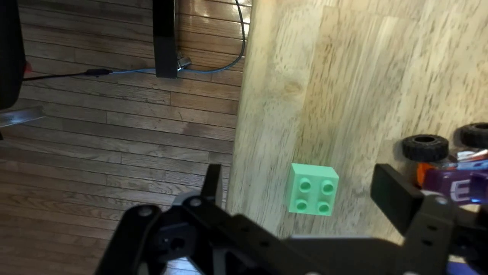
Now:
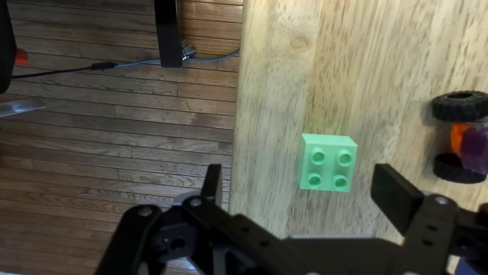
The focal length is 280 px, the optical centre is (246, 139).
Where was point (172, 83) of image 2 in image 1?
[166, 92]
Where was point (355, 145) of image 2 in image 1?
[337, 176]
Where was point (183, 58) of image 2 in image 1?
[178, 69]
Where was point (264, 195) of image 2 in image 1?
[256, 215]
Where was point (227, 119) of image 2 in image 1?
[218, 130]
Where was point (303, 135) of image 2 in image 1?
[293, 165]
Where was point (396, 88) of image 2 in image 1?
[373, 129]
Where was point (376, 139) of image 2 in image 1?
[355, 171]
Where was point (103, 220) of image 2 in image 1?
[88, 225]
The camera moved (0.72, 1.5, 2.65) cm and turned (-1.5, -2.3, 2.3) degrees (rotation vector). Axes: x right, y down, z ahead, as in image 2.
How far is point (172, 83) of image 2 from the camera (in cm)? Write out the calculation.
Same point in image 1: (166, 92)
Lens distortion: small
Without the rotation = (166, 92) rotated by (1.5, 2.3, -2.3) degrees = (176, 88)
Shift in y = 88 − 83 = 5 px, too small to triangulate
Depth by eye ≈ 112.5 cm
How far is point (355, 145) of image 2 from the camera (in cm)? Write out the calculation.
Same point in image 1: (337, 176)
Lens distortion: small
Without the rotation = (337, 176) rotated by (1.5, 2.3, -2.3) degrees = (351, 165)
Shift in y = 165 − 145 = 20 px
Pixels from centre = 165 − 139 = 26 px
Depth = (focal length × move down − pixels from centre × move ahead) ÷ shift = (280 × 1.5 − 26 × 2.65) ÷ 20 = (420 − 68.9) ÷ 20 = 351.1 ÷ 20 = 17.6 cm
